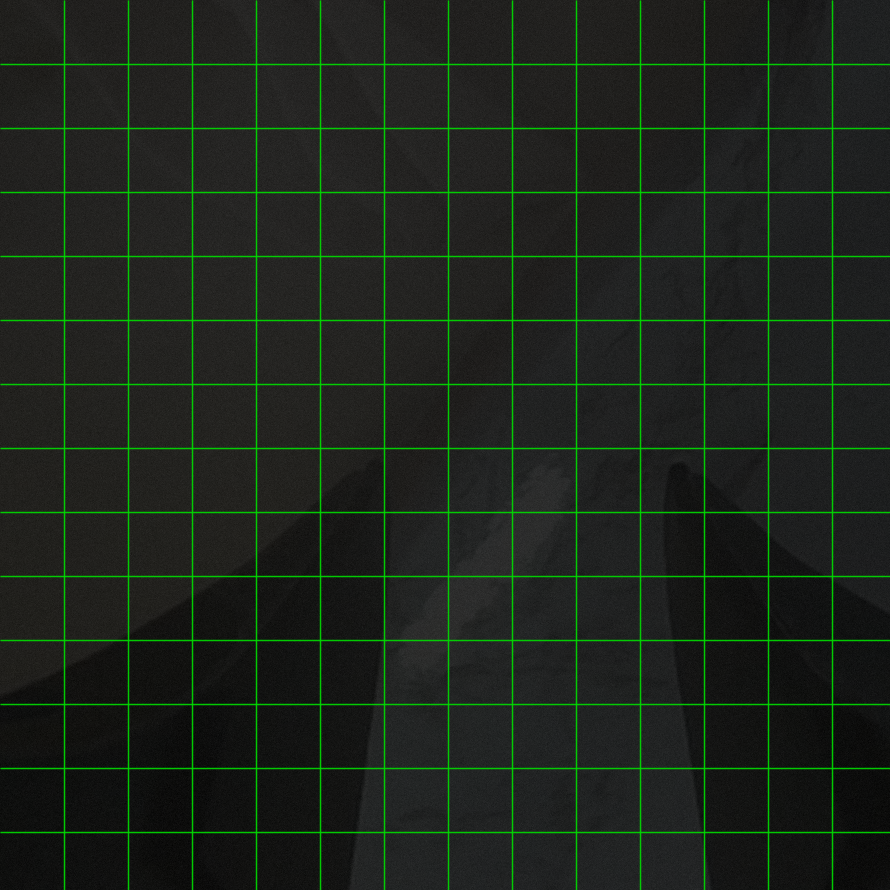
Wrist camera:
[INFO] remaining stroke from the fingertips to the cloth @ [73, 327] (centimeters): 2.0
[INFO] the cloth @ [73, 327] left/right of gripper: left
